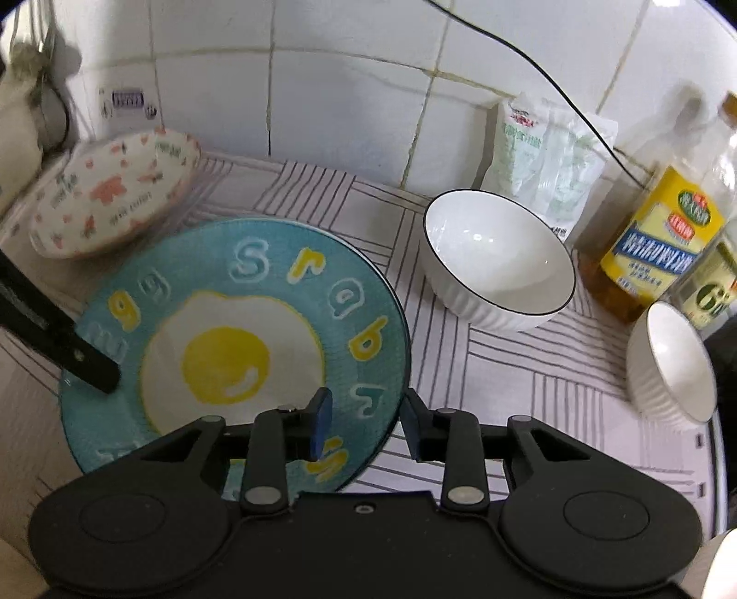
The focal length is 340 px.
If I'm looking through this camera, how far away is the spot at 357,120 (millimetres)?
about 300 mm
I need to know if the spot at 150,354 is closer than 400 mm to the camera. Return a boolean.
true
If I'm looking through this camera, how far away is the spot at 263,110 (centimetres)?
about 30.3 cm
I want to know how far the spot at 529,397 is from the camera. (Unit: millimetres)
about 227 mm
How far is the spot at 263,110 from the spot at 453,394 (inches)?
about 12.9 in
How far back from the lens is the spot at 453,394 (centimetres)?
about 22.1 cm
